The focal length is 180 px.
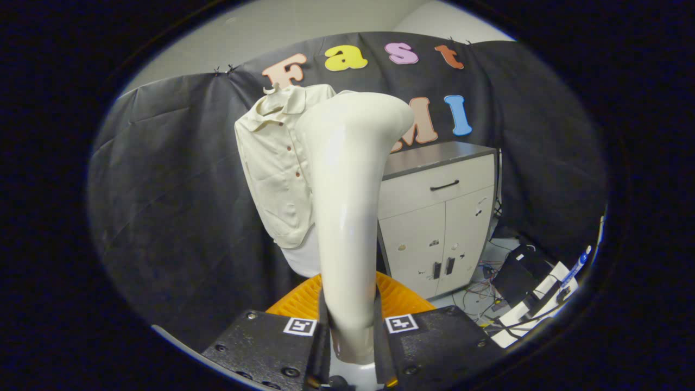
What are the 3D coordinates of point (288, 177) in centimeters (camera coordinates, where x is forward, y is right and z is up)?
(54.5, -20.7, 9.2)

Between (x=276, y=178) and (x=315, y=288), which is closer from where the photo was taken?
(x=315, y=288)

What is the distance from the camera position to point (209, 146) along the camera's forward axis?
0.549m

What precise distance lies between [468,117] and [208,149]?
1.315 metres

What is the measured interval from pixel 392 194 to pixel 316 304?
45.1 cm

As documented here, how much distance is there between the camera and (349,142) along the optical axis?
0.303 feet

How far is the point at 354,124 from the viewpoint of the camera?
9.2 centimetres

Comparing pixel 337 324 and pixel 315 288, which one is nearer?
pixel 337 324

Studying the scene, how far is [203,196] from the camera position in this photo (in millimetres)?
533

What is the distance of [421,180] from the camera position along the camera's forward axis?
0.487 meters

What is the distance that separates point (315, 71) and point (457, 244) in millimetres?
1095

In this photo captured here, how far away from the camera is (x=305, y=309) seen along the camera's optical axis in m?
0.083

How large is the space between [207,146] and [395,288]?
2.814 feet

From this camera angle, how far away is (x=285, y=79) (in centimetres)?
60.9

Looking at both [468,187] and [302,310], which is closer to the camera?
[302,310]

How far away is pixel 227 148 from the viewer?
24.67 inches

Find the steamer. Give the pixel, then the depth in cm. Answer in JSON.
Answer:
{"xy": [347, 217], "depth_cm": 9.2}

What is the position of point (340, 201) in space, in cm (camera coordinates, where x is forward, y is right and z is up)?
(9.3, -0.6, 0.1)
